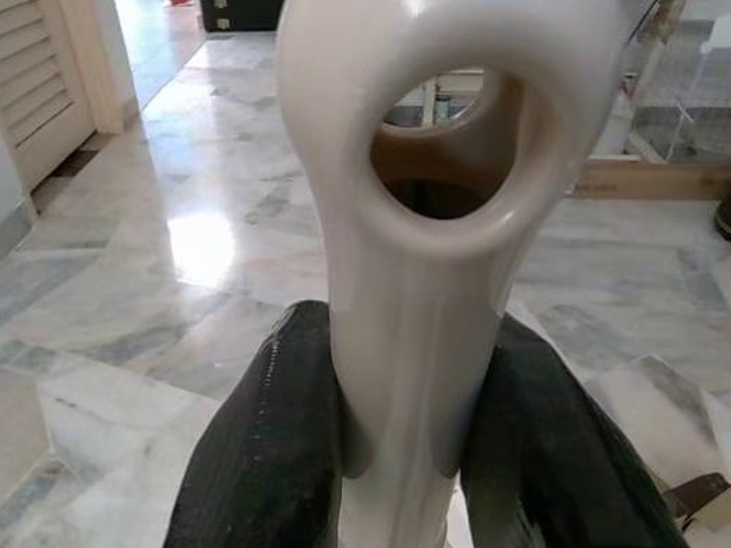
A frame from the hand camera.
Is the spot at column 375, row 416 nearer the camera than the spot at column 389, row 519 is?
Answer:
Yes.
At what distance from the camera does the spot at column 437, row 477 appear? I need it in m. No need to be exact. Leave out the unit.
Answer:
0.09
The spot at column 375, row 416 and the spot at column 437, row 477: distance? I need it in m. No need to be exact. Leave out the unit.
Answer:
0.02
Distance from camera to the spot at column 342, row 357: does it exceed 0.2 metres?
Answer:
No.
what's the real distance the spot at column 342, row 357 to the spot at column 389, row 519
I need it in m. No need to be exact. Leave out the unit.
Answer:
0.04
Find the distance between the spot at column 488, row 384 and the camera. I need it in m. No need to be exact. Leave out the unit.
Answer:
0.08
